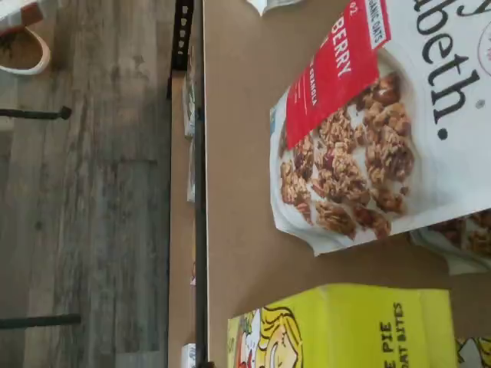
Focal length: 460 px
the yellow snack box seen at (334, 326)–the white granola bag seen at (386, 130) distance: 10.3cm
